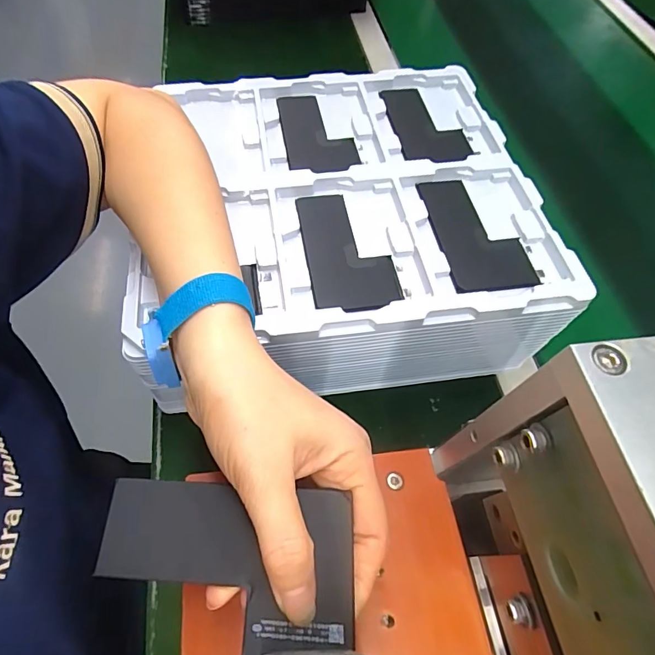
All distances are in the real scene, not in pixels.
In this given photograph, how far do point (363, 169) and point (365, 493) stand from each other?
26.0 centimetres

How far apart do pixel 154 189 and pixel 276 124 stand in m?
0.199

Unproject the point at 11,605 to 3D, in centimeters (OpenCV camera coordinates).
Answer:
(-13.5, 11.8, 18.2)

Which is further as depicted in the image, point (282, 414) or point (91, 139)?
point (91, 139)

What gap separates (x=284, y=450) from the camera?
178 millimetres

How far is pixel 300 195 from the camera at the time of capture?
344 millimetres

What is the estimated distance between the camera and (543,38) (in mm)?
699

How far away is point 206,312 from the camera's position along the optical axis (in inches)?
7.99

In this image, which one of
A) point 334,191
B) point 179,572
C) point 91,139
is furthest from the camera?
point 334,191

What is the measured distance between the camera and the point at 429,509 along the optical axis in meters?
0.241

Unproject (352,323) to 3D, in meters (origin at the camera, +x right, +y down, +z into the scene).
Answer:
(0.015, -0.004, 0.290)

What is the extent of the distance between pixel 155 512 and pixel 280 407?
7.3 cm

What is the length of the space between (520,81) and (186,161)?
77.5 cm

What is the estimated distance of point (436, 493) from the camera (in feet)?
0.801

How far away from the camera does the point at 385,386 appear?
38.7 cm

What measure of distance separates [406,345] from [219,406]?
0.580 ft

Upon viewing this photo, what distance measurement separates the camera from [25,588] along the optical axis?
187 mm

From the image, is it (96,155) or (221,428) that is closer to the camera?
(221,428)

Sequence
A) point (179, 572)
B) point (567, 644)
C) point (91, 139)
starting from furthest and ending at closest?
point (91, 139)
point (179, 572)
point (567, 644)

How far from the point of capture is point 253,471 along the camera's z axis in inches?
6.76

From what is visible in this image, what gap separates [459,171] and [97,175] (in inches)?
10.91

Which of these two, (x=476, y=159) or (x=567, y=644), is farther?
(x=476, y=159)

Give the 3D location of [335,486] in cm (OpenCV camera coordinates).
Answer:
(0.3, 6.9, 19.6)
